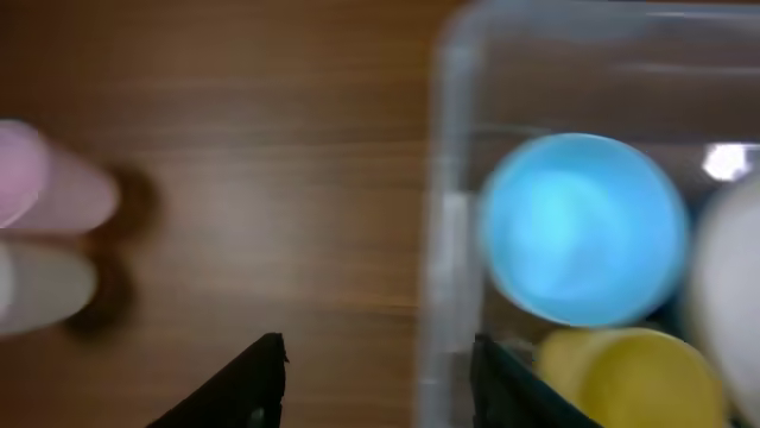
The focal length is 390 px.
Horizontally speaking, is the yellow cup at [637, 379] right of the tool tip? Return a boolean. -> True
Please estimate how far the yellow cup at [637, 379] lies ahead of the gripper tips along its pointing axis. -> 0.065 m.
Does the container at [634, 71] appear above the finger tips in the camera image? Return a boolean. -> True.
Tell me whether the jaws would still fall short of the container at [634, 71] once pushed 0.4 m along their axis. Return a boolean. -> False
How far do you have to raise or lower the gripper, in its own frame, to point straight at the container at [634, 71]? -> Up by 0.047 m.
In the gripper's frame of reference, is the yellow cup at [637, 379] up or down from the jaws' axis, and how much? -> Down by 0.086 m.
